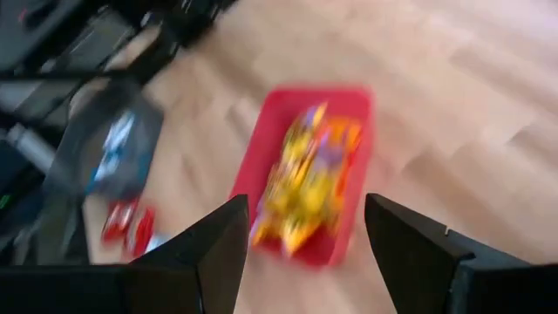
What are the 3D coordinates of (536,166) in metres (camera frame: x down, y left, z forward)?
(0.009, -0.232, 0.257)

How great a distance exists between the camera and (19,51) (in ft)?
2.695

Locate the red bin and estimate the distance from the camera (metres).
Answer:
[265, 149], 0.344 metres

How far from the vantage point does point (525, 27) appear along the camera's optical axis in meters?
0.308

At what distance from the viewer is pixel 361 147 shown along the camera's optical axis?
271 millimetres

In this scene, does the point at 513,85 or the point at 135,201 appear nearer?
the point at 513,85

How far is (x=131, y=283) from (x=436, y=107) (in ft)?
1.136

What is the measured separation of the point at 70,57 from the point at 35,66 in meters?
0.127

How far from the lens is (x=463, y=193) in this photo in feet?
0.897

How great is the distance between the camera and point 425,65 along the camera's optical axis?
34.1 centimetres

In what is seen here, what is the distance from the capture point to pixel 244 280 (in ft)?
1.091

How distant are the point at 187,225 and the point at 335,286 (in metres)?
0.224

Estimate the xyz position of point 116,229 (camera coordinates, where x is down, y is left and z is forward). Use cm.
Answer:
(11.3, 26.1, 43.4)

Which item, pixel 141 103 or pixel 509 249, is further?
pixel 141 103

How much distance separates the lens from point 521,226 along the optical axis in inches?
9.63

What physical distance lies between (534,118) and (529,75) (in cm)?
5.0

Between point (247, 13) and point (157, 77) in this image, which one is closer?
point (247, 13)

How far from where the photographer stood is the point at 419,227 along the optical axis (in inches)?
2.95
